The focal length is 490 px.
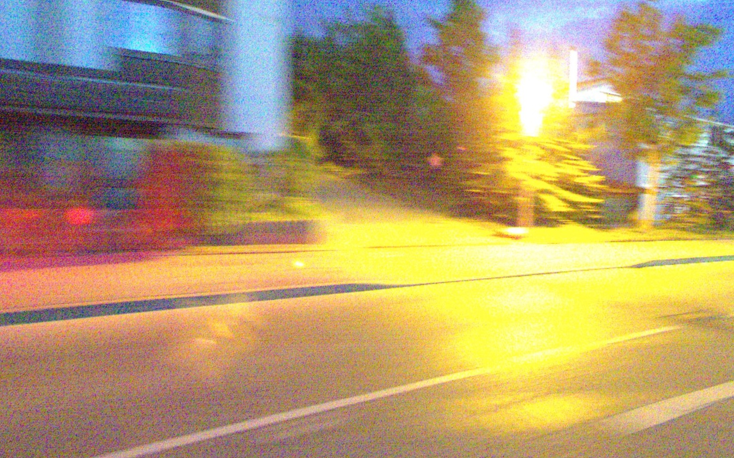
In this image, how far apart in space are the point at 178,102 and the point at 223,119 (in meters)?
1.55

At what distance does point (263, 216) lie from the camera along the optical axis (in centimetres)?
1072

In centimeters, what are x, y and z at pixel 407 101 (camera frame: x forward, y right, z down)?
(2288, 192, -574)

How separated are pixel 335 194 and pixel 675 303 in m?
13.7

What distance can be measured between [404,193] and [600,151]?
57.9 ft

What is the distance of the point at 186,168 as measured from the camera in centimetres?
890

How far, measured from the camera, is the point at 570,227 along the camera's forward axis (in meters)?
15.3

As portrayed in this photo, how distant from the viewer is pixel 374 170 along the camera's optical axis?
22.8 m

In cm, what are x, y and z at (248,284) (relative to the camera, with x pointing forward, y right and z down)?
(734, -173, 78)

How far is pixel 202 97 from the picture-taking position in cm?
1123

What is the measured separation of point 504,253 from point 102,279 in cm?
839

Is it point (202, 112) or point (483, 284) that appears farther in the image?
point (202, 112)

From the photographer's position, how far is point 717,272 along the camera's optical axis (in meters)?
10.8

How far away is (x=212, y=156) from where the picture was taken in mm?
9081

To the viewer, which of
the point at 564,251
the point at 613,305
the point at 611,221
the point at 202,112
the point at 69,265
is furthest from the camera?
the point at 611,221

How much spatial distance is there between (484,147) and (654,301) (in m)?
10.8

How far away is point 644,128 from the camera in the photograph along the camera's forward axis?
16569mm

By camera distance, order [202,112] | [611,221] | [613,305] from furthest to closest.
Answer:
[611,221] → [202,112] → [613,305]

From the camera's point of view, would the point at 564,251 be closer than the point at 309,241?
No

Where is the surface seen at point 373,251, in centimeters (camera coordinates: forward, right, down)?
(1090, 16, 48)

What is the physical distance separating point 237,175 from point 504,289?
527 centimetres

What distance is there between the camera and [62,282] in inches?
275

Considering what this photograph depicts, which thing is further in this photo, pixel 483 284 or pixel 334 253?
pixel 334 253
